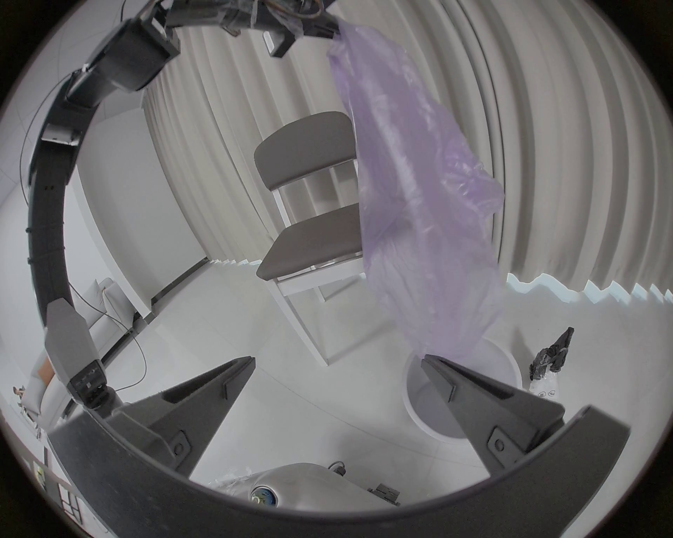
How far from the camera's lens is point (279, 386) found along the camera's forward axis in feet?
1.965

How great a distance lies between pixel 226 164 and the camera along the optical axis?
116.8 cm

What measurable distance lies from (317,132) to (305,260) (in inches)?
20.02

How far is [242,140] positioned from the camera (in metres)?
0.888

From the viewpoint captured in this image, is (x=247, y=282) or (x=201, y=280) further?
(x=201, y=280)

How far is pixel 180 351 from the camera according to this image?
3.054 ft

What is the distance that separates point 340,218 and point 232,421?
0.831 m

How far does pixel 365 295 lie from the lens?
0.899m

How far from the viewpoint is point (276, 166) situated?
0.606m

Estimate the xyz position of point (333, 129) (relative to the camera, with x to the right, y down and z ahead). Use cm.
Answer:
(-0.8, -51.0, 56.1)

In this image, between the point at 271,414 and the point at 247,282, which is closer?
the point at 271,414

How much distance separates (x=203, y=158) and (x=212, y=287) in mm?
1251

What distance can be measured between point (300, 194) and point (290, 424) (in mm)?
1052

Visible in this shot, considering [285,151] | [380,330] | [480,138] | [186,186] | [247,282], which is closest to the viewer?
[480,138]

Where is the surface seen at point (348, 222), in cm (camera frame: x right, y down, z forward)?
(3.5, -13.1, 49.3)

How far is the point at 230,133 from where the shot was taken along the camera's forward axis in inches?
36.90

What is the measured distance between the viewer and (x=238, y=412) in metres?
0.529

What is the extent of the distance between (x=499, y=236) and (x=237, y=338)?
1.299 m

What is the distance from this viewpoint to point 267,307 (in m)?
1.072

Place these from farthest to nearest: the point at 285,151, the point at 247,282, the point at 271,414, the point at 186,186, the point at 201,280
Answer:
the point at 201,280 → the point at 186,186 → the point at 247,282 → the point at 285,151 → the point at 271,414

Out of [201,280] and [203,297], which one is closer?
[203,297]

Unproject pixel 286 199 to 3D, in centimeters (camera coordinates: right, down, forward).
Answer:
(-28.3, -40.7, 99.9)

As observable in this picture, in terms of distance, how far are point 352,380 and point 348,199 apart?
739mm
